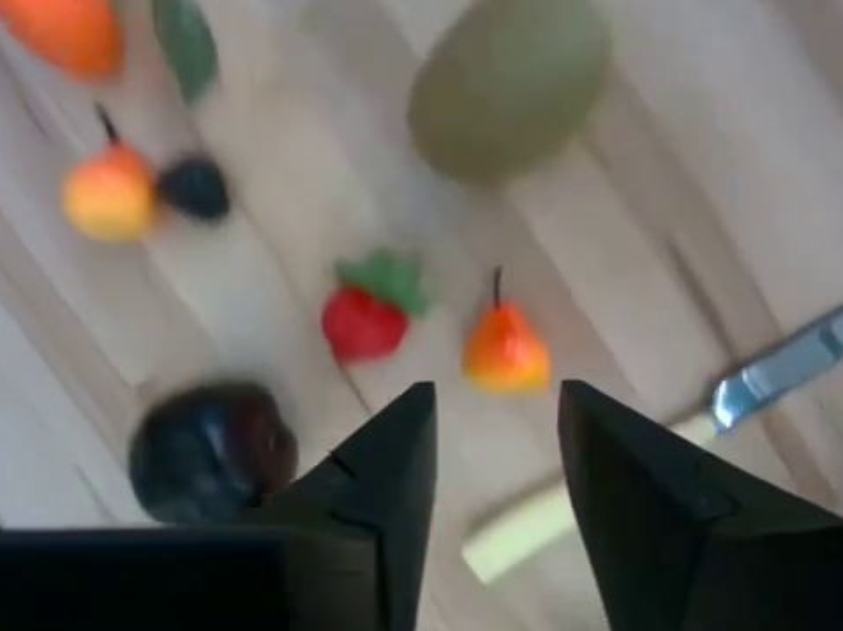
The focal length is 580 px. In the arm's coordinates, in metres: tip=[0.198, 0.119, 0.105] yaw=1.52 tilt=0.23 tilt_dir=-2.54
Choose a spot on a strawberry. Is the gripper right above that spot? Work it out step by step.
Strawberry: pixel (371, 307)
Going straight down, the gripper lands at: (526, 314)
Error right in the image ~ -0.055 m
Error up in the image ~ 0.004 m
Image right, in the arm's axes = (cos(yaw), sin(yaw)) = (cos(1.52), sin(1.52)) = (0.051, 0.999)
Image up, in the arm's axes = (-sin(yaw), cos(yaw)) = (-0.999, 0.051)
Move = error right * image right + error up * image up = -0.055 * (0.051, 0.999) + 0.004 * (-0.999, 0.051) = (-0.007, -0.055) m
Goal = tip + move = (0.198, 0.119) + (-0.007, -0.055) = (0.191, 0.064) m
Length of the move = sqrt((-0.007)**2 + (-0.055)**2) = 0.055 m
Lined up (within 0.02 m)? 0.055 >= 0.02, so no
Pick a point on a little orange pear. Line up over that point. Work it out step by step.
Little orange pear: pixel (507, 367)
Going straight down, the gripper lands at: (526, 314)
Error right in the image ~ -0.006 m
Error up in the image ~ -0.016 m
Image right, in the arm's axes = (cos(yaw), sin(yaw)) = (cos(1.52), sin(1.52)) = (0.051, 0.999)
Image up, in the arm's axes = (-sin(yaw), cos(yaw)) = (-0.999, 0.051)
Move = error right * image right + error up * image up = -0.006 * (0.051, 0.999) + (-0.016) * (-0.999, 0.051) = (0.016, -0.007) m
Goal = tip + move = (0.198, 0.119) + (0.016, -0.007) = (0.214, 0.112) m
Length of the move = sqrt(0.016**2 + (-0.007)**2) = 0.017 m
Lined up before the move (within 0.02 m)? 0.017 < 0.02, so yes
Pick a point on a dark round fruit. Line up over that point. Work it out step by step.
Dark round fruit: pixel (214, 450)
Going straight down, the gripper lands at: (526, 314)
Error right in the image ~ -0.103 m
Error up in the image ~ -0.042 m
Image right, in the arm's axes = (cos(yaw), sin(yaw)) = (cos(1.52), sin(1.52)) = (0.051, 0.999)
Image up, in the arm's axes = (-sin(yaw), cos(yaw)) = (-0.999, 0.051)
Move = error right * image right + error up * image up = -0.103 * (0.051, 0.999) + (-0.042) * (-0.999, 0.051) = (0.037, -0.105) m
Goal = tip + move = (0.198, 0.119) + (0.037, -0.105) = (0.235, 0.014) m
Length of the move = sqrt(0.037**2 + (-0.105)**2) = 0.111 m
Lined up before the move (within 0.02 m)? 0.111 >= 0.02, so no
